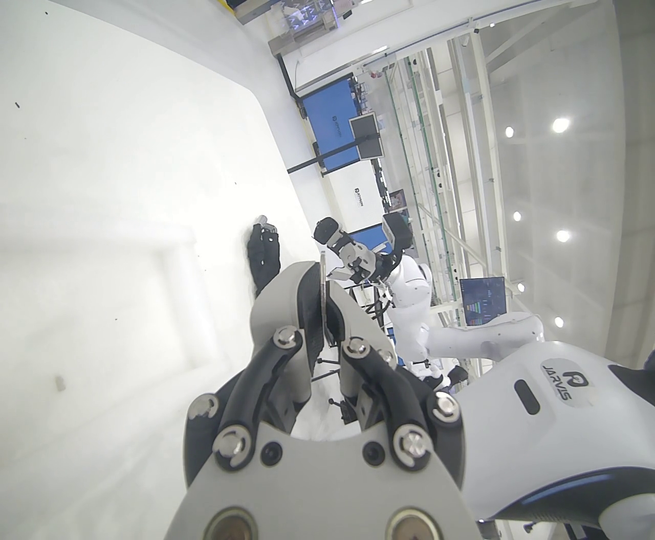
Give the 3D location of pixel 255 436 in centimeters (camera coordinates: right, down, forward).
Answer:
(-1.8, 4.1, 6.4)

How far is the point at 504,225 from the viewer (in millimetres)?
4962

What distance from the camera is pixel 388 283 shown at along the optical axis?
50.5 cm

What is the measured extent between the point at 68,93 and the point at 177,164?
127 mm

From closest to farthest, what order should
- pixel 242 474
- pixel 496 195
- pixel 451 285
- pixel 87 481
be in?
pixel 242 474, pixel 87 481, pixel 496 195, pixel 451 285

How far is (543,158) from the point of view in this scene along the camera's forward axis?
385.0 cm

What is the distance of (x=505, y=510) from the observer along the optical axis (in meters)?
0.37

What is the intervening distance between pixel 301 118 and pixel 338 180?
119.4cm

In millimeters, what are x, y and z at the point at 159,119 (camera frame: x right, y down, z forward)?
(-215, -212, 304)

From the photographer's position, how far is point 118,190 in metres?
0.23

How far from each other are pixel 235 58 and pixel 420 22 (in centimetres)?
278.5

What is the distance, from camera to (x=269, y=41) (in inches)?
133.46

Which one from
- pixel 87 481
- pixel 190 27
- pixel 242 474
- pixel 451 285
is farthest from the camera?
pixel 451 285

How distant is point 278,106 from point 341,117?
124.0 cm

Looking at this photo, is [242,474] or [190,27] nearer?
[242,474]

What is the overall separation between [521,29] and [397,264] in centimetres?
563.2

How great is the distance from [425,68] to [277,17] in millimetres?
2905

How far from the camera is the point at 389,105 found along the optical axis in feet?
16.50

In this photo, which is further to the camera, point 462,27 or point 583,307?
point 583,307

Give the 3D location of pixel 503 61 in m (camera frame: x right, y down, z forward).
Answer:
(3.139, -3.861, 3.897)

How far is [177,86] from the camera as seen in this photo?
352 millimetres

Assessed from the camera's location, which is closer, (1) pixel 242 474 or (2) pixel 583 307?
(1) pixel 242 474

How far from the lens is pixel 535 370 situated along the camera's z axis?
1.349 ft
